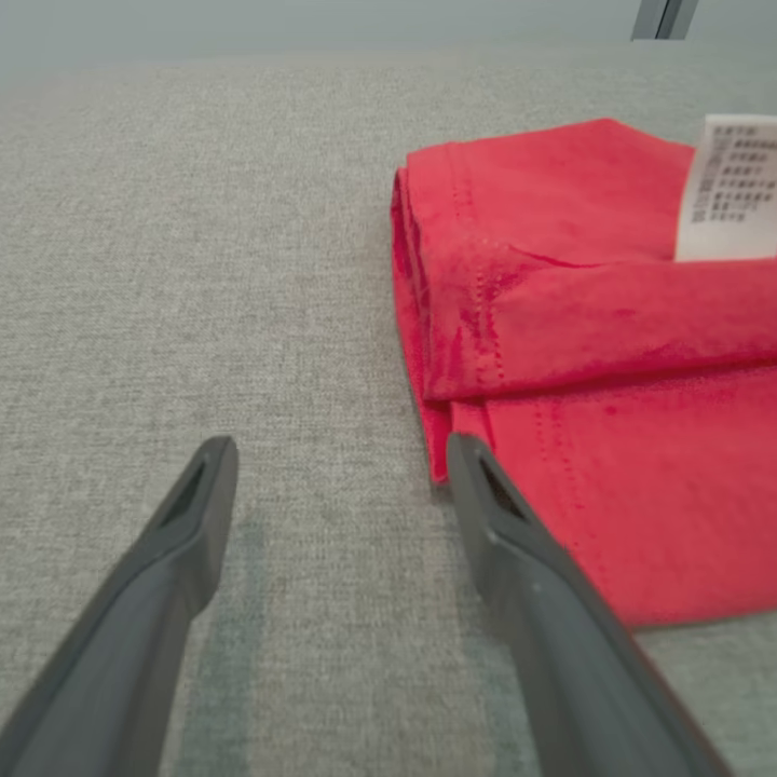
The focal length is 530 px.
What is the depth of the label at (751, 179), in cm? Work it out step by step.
Real size ≈ 3.4 cm
Endpoints: (732, 259), (768, 115)
Size in the image = √((768 − 732)² + (259 − 115)²) = 148 px
Depth = focal length × real size ÷ size in the image = 530 × 3.4 ÷ 148 = 12.2 cm
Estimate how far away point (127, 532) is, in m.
0.119
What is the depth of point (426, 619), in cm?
10.7
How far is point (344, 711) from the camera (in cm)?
9.9
